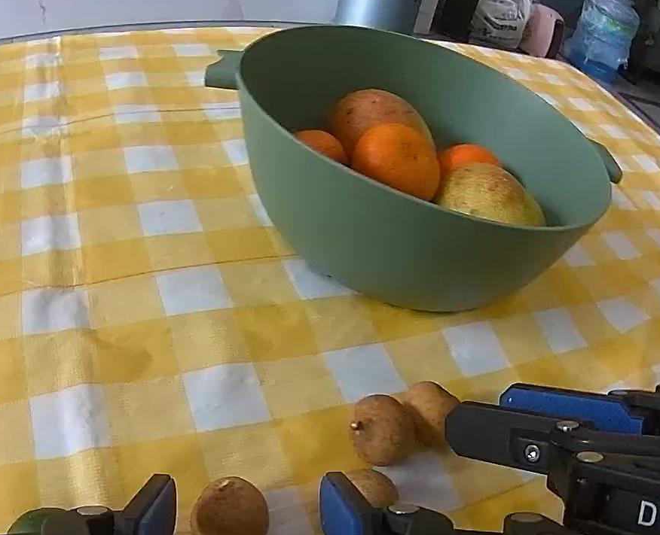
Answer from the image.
Tell me how far into the scene the longan @ (228, 517) sits, measured from the camera. Tell me briefly.
Roughly 15.6 cm.

Farther one, the point at (530, 493) or the point at (535, 128)? Answer in a sentence.
The point at (535, 128) is more distant.

how much further is the point at (412, 10) than the point at (637, 275) from the cam
Tell me briefly.
Roughly 121.2 cm farther from the camera.

So how far away from us is the point at (114, 411) in this picture? Answer in a sentence.
The camera is 19.5 cm from the point at (114, 411).

How far from the camera would you say the point at (457, 173) is? Answer in a sentence.
Its depth is about 27.3 cm.

From this vantage point, how far off is the point at (467, 287)? Tell me briefly.
23.8 cm.

Measure the straight-line distance from the point at (114, 411) to the longan @ (228, 517). Tell me briefly.
Best guess: 6.8 cm.

what is distance between the point at (535, 128) and the point at (530, 493)
Tell me briefly.
~21.5 cm

